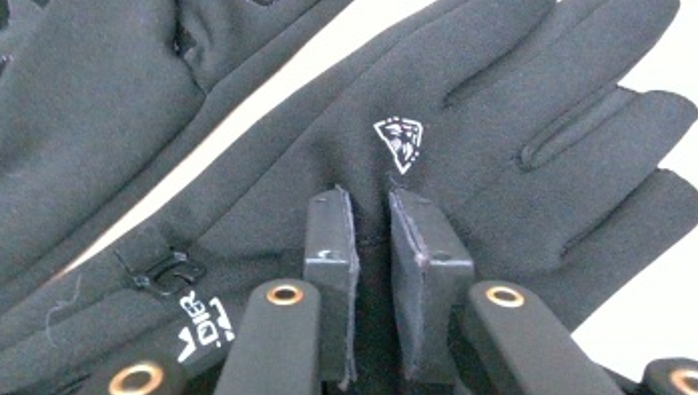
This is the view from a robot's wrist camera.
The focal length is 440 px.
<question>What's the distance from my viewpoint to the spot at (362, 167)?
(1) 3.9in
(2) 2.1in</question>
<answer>(1)</answer>
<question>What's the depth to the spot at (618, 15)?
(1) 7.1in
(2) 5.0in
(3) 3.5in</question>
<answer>(2)</answer>
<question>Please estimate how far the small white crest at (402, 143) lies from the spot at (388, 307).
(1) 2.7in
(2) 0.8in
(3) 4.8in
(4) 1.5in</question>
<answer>(4)</answer>
